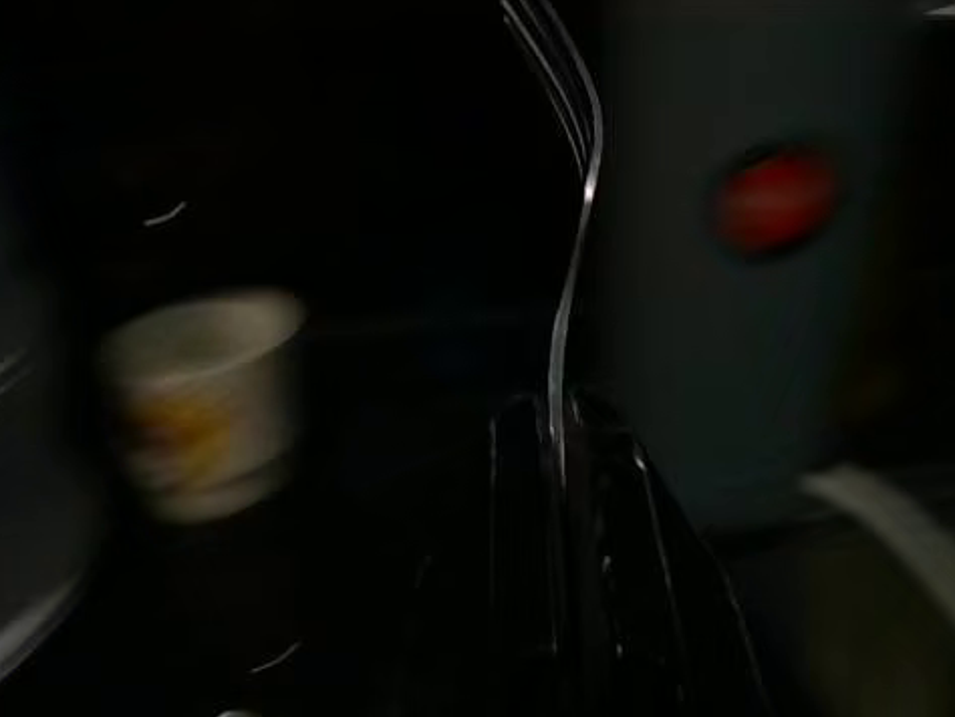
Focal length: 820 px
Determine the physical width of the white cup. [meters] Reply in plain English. Approximately 0.077 m.
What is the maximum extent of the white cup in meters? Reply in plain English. Roughly 0.112 m.
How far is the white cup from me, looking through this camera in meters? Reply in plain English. Maybe 0.380 m.
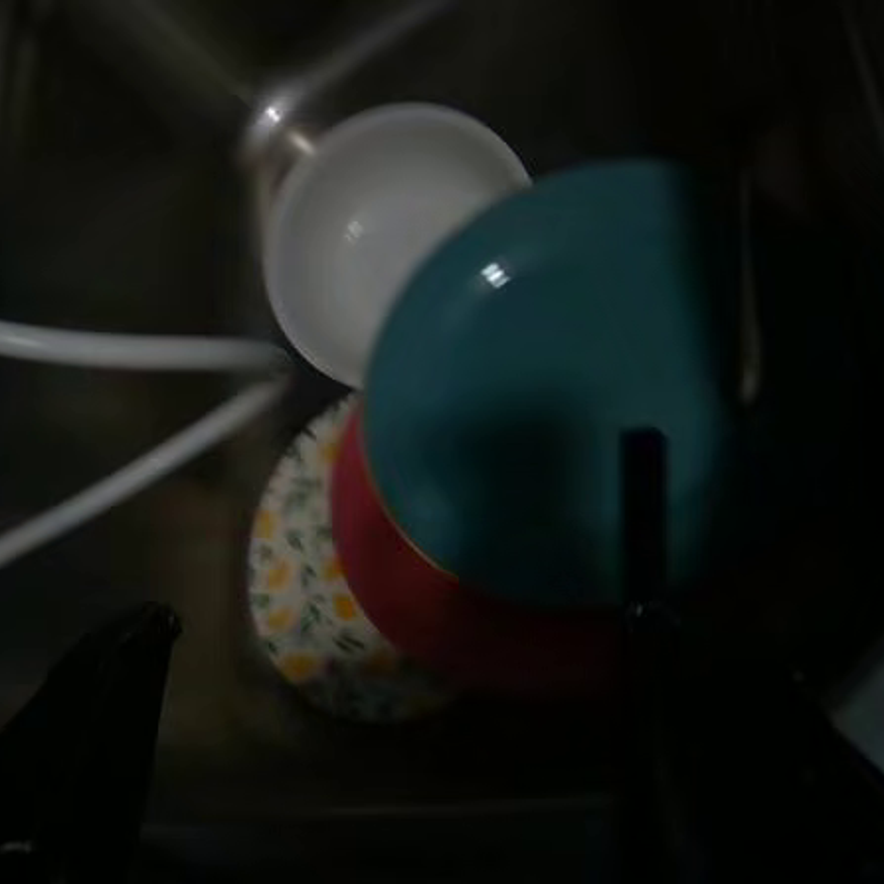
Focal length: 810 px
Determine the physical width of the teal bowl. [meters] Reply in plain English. Approximately 0.163 m.
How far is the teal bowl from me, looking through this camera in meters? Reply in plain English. Maybe 0.351 m.
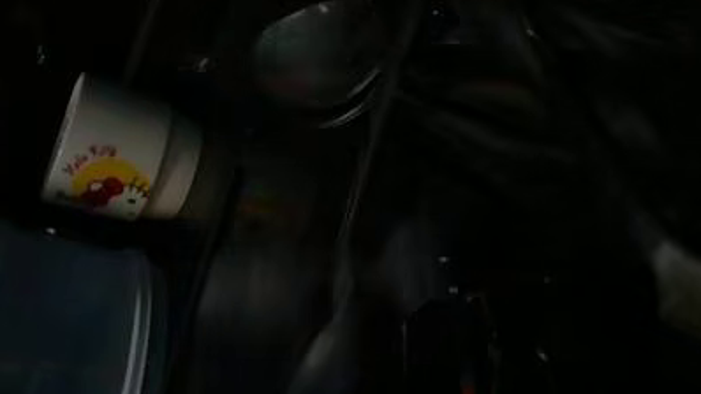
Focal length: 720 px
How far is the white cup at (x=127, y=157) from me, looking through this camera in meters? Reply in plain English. Maybe 0.432 m.
